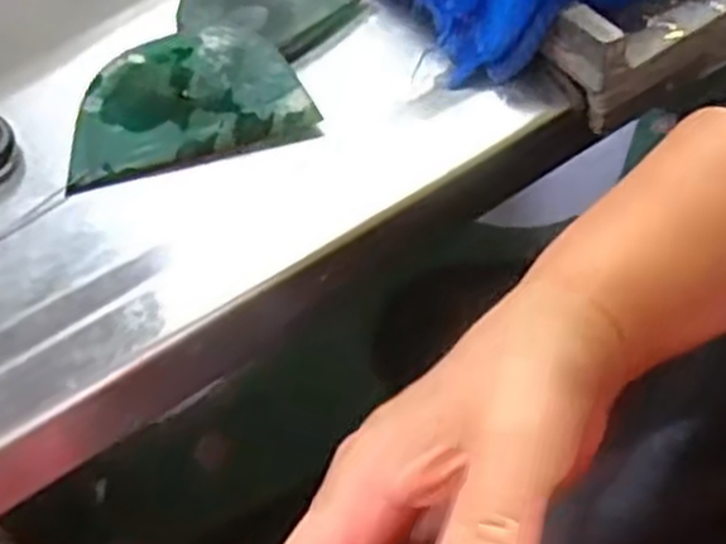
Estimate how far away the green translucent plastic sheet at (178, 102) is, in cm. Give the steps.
Endpoints: (66, 180), (322, 120)
True size ~ 10.5 cm
Apparent size = sqrt((322 - 66)**2 + (180 - 120)**2) = 263 px
Focal length ~ 930 px
Depth = focal length * true size / apparent size = 930 * 10.5 / 263 = 37.1 cm
